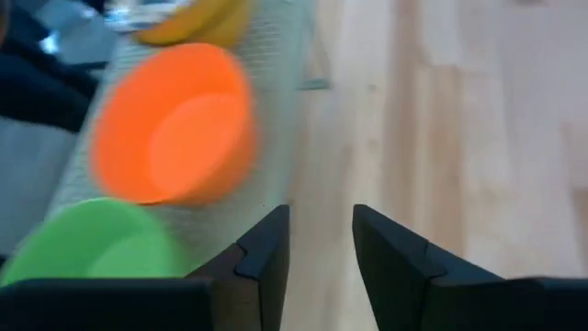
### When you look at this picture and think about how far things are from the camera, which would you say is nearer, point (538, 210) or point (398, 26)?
point (538, 210)

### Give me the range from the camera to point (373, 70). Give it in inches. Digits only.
15.0

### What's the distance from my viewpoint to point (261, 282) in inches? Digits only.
2.4

